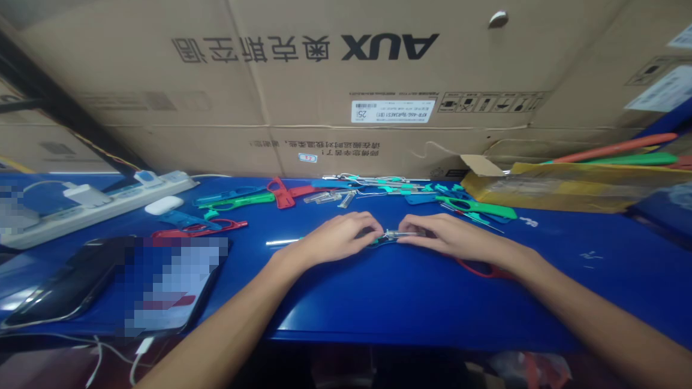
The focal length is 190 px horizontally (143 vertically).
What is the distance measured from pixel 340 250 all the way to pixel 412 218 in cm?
12.1

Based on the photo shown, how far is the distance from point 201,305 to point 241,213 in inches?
7.98

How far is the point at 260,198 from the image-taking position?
1.372 feet

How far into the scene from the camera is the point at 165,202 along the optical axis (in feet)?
1.291

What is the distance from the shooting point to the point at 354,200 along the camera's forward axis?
0.423 m

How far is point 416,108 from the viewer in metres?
0.349

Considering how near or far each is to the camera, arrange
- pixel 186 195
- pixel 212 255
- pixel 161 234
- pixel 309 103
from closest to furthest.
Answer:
pixel 212 255, pixel 161 234, pixel 186 195, pixel 309 103

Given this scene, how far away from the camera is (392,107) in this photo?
34.8 centimetres

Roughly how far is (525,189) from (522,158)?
124 mm

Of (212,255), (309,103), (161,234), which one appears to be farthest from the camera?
(309,103)

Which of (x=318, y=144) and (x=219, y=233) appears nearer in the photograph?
(x=219, y=233)

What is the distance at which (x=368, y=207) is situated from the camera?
403 mm

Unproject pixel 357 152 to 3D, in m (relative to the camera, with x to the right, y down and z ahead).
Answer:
(0.025, -0.123, 0.434)

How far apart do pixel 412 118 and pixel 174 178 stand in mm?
548

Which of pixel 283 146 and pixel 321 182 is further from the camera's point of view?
pixel 321 182

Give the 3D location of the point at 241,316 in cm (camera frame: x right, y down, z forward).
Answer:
(-10.7, 16.6, 19.3)

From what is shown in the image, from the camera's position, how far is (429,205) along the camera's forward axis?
1.369 ft

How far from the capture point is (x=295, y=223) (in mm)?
365

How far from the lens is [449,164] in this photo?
0.462m

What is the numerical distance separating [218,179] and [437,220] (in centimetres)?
51.7

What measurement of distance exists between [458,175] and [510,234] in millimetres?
208

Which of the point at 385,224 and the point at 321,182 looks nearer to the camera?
the point at 385,224

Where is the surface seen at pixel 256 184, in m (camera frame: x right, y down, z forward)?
(-0.221, -0.033, 0.467)
